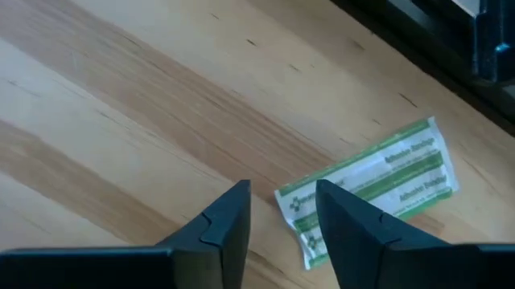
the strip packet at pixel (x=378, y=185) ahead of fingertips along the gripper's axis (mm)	17
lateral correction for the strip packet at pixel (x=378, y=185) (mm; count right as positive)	46
